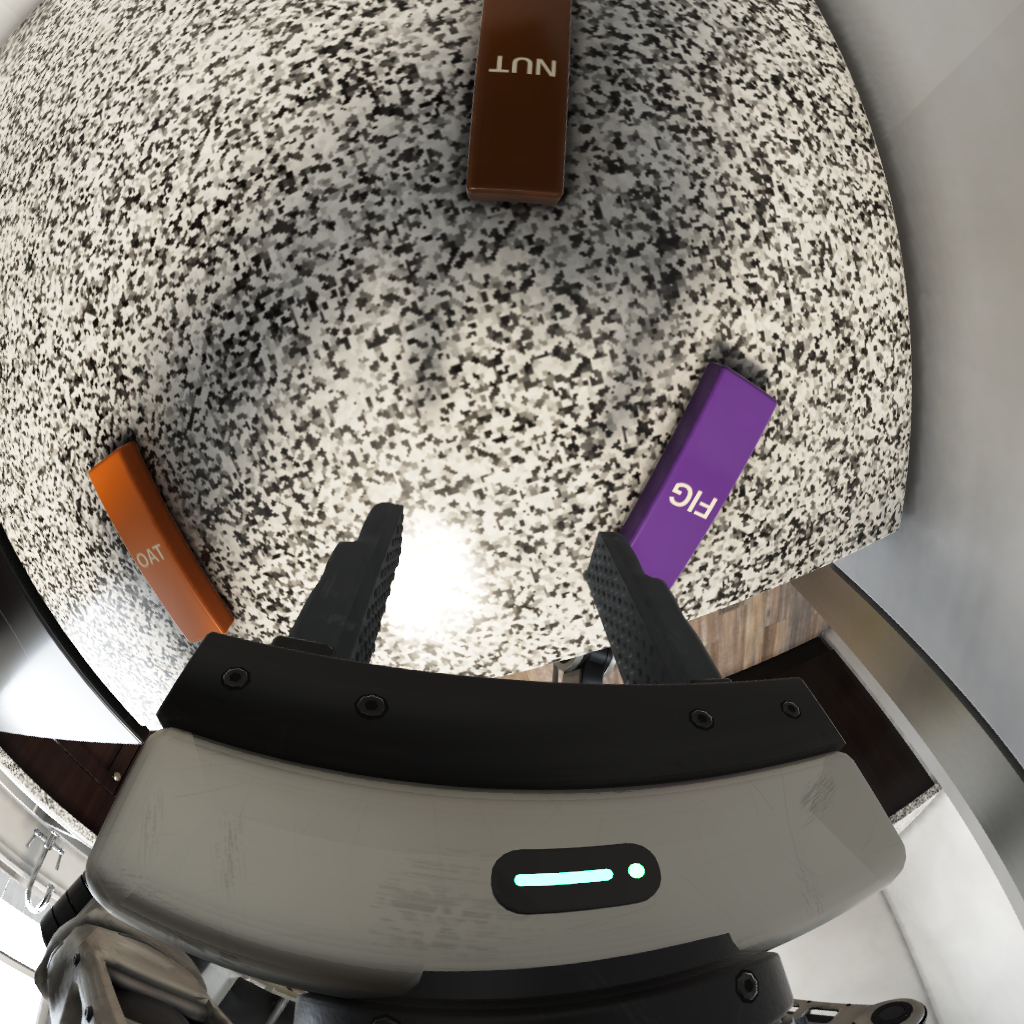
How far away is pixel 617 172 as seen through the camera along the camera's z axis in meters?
0.140

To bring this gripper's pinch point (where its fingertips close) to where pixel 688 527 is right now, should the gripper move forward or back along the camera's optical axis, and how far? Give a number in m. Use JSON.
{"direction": "forward", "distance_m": 0.042}

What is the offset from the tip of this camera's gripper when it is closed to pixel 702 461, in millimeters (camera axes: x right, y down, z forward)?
(88, -33, 29)

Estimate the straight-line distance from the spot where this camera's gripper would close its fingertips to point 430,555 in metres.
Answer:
0.069

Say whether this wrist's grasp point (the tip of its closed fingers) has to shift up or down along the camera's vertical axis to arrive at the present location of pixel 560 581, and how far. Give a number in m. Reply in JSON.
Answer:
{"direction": "down", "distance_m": 0.025}

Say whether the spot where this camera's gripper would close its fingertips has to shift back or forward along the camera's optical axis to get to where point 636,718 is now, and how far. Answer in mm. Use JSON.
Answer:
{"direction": "back", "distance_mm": 92}

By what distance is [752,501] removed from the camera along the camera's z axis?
0.687ft

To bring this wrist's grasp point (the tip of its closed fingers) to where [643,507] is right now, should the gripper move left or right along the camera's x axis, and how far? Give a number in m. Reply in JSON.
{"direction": "right", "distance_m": 0.064}

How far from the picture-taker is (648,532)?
0.194 metres

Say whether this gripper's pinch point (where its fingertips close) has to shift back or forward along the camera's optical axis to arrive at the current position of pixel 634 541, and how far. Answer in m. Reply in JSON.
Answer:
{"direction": "forward", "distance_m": 0.044}

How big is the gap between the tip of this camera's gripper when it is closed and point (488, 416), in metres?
0.060

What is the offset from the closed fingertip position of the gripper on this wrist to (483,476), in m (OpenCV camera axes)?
(-0.008, -0.026, 0.043)

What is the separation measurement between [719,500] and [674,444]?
35 millimetres

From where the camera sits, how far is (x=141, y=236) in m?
0.128

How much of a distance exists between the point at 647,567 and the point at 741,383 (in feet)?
0.314

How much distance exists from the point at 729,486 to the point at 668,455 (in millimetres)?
34

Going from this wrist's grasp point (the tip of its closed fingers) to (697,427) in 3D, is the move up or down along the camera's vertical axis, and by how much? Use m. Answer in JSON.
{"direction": "up", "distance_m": 0.047}

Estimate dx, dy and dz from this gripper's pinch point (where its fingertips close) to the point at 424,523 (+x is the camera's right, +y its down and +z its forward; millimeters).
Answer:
(-36, -5, 51)

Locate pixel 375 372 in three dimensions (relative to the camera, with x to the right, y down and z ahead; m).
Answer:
(-0.057, -0.058, 0.172)

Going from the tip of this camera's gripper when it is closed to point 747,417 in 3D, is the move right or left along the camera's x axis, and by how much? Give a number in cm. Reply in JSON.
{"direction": "right", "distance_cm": 10.9}
